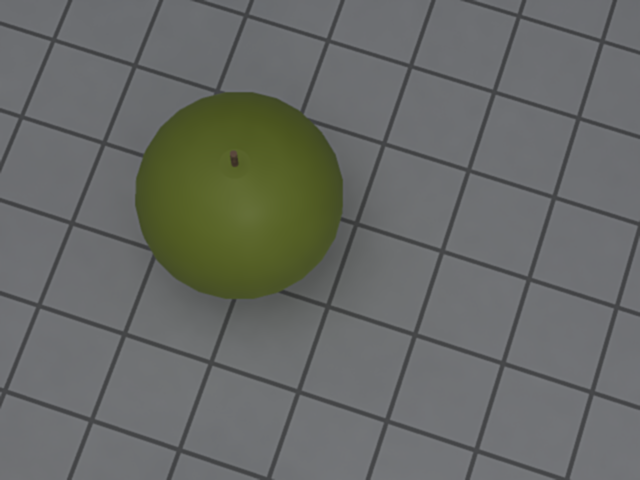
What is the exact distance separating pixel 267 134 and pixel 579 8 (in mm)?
163

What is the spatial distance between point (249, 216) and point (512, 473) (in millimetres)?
141

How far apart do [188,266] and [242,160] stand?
43 millimetres

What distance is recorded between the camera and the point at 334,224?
22.40 inches

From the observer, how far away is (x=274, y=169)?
54.8 cm

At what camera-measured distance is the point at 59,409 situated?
0.59 metres

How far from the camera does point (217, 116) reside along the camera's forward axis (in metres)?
0.56

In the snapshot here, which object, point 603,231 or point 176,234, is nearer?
point 176,234

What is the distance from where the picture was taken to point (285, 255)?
1.820 ft

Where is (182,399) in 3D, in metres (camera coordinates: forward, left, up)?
(0.594, 0.052, -0.060)

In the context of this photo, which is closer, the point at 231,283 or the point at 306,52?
the point at 231,283

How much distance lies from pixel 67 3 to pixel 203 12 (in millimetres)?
55

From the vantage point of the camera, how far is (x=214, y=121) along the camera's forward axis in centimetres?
55.5

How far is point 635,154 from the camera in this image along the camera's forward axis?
623mm

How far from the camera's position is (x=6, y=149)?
2.044 ft

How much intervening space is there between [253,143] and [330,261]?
78 mm

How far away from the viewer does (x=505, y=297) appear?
1.988 feet

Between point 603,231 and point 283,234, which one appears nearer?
point 283,234

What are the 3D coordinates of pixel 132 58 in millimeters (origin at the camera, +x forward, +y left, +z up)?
(635, 75, 73)

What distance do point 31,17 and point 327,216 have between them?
0.540 feet

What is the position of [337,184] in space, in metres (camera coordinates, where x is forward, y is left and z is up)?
(0.568, -0.006, 0.020)
